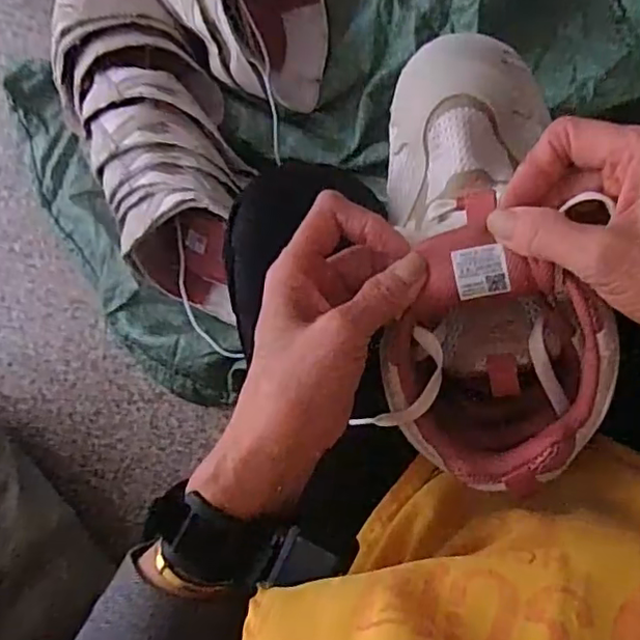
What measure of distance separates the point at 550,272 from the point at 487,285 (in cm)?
3.0

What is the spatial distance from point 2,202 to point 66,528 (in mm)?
439

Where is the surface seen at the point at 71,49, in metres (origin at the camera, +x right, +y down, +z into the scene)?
(-0.270, -0.300, 0.745)

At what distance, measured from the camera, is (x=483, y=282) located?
27.9 centimetres

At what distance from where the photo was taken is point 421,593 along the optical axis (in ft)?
0.748

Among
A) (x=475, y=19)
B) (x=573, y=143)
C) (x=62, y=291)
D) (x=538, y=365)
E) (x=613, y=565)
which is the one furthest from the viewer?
(x=62, y=291)

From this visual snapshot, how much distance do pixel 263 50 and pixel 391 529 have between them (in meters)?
0.591

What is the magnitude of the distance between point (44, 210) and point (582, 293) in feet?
2.512

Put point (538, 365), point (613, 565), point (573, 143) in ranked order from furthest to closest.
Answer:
point (538, 365), point (573, 143), point (613, 565)

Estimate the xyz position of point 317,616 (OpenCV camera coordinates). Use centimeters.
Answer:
(0.0, 11.8, 23.2)

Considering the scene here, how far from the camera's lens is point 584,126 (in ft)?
0.843

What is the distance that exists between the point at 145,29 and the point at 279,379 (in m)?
0.631

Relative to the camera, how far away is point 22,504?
0.702 meters

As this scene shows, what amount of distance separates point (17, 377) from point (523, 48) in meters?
0.770

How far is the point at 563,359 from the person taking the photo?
0.315 metres

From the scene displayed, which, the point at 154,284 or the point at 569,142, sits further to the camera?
the point at 154,284

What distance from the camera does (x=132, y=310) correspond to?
0.791 metres

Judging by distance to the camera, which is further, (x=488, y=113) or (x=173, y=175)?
(x=173, y=175)

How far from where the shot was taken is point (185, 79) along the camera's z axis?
772 mm

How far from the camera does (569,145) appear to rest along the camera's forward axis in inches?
10.36

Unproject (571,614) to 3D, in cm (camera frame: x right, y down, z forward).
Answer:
(9.7, 11.4, 21.3)

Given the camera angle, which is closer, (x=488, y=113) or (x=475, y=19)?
(x=488, y=113)

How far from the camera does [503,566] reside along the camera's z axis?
235 millimetres
